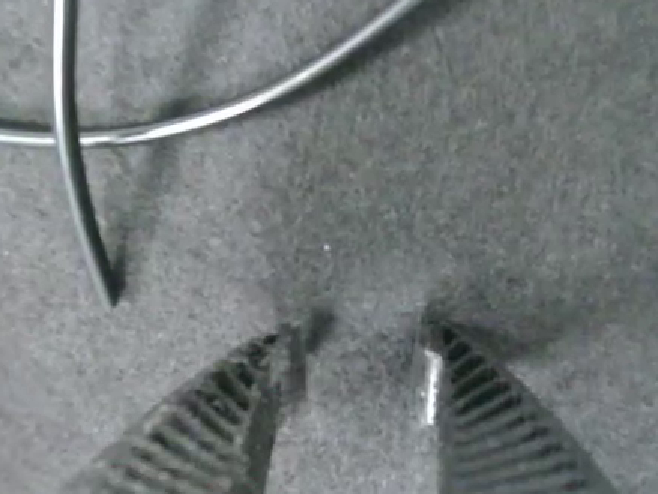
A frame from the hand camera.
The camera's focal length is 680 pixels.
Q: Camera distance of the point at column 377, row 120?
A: 10.9 cm.
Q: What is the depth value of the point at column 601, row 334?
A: 11.3 cm.
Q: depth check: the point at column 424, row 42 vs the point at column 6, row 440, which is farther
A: The point at column 6, row 440.
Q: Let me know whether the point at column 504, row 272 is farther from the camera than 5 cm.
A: Yep.
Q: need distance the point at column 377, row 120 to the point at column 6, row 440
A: 9.8 cm.
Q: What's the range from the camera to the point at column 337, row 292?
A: 11.9 cm.
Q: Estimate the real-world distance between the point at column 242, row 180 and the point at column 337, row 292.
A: 2.5 cm.
